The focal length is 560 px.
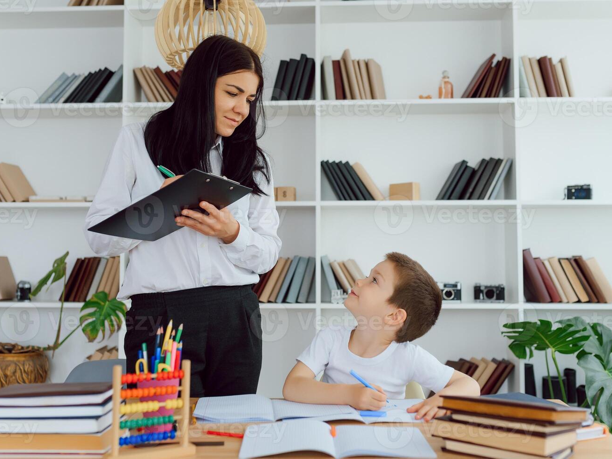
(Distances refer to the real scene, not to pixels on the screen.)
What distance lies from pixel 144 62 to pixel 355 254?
167 cm

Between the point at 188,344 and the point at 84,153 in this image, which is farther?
the point at 84,153

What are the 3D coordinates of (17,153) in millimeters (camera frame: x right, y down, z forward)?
(-1695, -443, 3264)

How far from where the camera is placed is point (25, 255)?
3.24 meters

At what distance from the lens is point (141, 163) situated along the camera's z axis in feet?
5.06

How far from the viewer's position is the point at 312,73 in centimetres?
303

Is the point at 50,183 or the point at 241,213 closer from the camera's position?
the point at 241,213

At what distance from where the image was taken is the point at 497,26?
3186 millimetres

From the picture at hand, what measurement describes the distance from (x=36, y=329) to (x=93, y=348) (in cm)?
35

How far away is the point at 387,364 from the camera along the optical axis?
150cm

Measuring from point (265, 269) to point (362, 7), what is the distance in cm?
193

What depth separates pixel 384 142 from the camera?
3227 millimetres

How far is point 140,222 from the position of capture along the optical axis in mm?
1292

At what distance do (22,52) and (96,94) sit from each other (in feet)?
2.17

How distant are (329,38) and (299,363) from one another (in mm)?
2310

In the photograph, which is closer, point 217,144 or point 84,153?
point 217,144

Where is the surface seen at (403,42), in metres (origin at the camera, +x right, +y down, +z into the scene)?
(0.57, -1.08, 3.24)

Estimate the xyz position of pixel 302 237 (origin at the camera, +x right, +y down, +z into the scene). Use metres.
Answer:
(-0.02, 0.05, 3.18)

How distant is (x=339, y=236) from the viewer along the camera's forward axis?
10.5 feet

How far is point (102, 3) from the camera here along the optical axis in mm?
3049

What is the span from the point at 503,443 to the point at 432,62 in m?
2.68
